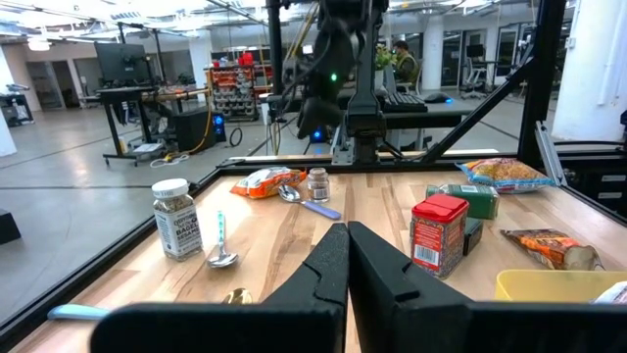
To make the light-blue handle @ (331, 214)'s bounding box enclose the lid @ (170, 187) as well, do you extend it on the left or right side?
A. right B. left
B.
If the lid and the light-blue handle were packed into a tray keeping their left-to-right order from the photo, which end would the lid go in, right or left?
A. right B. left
B.
